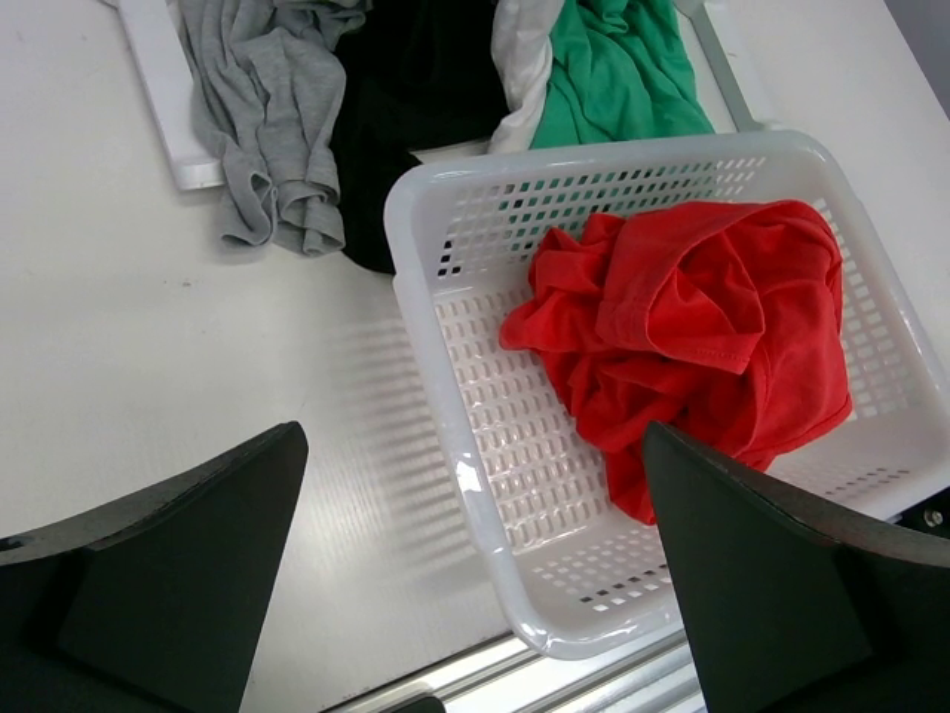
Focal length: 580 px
Q: If this photo were rotated 360 degrees, which side would the green fabric at pixel x=621, y=82 be on, right or left?
A: right
Q: In standard image coordinates, is the x value of the garment at pixel x=690, y=315 less than half the image width?
A: no
